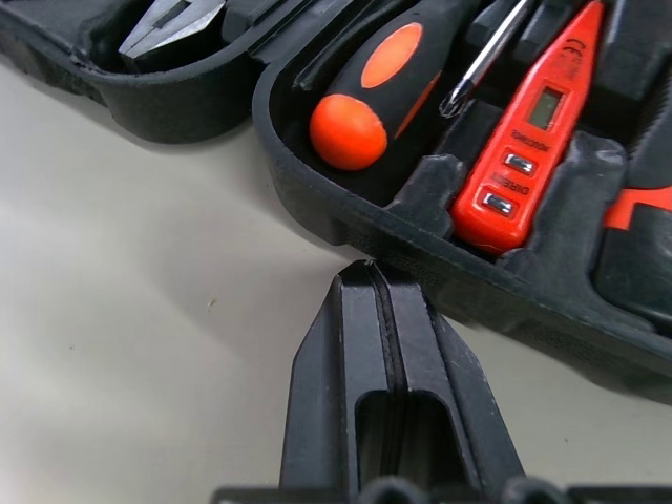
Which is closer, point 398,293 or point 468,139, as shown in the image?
point 398,293

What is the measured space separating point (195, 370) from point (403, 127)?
80 millimetres

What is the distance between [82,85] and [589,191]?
0.132 m

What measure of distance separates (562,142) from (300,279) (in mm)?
74

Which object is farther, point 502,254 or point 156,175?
point 156,175

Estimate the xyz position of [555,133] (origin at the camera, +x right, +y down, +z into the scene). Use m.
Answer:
(0.056, -0.031, 0.104)

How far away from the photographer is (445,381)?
0.061 meters

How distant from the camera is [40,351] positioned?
0.318 feet

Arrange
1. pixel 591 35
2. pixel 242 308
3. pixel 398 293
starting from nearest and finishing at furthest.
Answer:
1. pixel 398 293
2. pixel 242 308
3. pixel 591 35

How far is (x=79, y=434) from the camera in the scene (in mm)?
89

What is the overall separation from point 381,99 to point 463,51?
1.71 inches

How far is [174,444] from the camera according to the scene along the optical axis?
8.8 cm

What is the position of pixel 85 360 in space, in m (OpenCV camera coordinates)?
(-0.059, 0.025, 0.096)

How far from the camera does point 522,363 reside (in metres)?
0.096

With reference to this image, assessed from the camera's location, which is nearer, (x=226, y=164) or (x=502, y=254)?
(x=502, y=254)

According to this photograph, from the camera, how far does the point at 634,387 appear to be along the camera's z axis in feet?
0.294

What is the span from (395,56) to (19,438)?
12.6 cm

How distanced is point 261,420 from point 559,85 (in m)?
0.114

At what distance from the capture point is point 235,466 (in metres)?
0.086

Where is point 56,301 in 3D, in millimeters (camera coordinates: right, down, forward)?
(-70, 12, 103)

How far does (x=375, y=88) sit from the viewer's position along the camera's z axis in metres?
0.103

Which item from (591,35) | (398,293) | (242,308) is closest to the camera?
(398,293)

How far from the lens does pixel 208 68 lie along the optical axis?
0.337 feet
